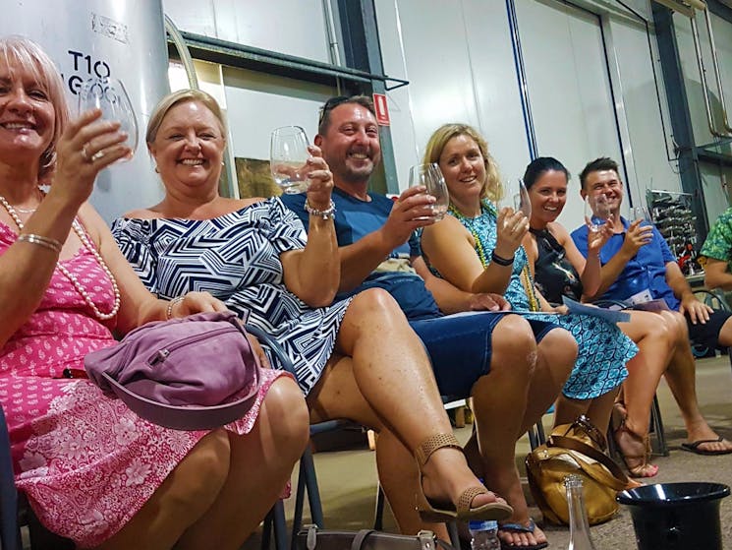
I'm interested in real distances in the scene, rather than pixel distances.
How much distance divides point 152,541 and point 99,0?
5.64ft

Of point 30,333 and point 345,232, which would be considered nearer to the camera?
point 30,333

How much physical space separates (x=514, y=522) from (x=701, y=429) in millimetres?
1394

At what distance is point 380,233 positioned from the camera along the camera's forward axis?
6.56ft

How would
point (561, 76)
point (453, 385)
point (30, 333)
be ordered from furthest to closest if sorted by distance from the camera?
point (561, 76) > point (453, 385) > point (30, 333)

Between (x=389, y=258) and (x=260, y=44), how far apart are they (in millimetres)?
2965

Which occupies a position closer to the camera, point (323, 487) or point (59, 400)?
point (59, 400)

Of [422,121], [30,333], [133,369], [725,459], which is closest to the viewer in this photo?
[133,369]

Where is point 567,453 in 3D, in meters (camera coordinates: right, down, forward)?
(0.55, 0.48, 2.26)

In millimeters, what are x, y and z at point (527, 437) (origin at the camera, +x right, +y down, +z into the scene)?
(787, 792, 4059)

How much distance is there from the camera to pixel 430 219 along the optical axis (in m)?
1.89

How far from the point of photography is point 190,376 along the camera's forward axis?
1.19m

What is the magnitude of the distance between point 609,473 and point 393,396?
874 millimetres

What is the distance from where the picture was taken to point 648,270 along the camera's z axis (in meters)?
3.52

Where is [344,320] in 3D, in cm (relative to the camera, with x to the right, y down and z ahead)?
(-5, 10, 180)

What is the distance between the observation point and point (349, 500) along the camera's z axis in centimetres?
295

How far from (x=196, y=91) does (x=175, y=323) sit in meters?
0.99

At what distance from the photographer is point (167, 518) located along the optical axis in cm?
125

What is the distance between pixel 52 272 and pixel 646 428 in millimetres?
2205

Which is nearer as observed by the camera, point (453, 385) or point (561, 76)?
point (453, 385)

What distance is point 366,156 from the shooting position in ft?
8.18

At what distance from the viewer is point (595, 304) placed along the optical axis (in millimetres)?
3275

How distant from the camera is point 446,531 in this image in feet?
6.00
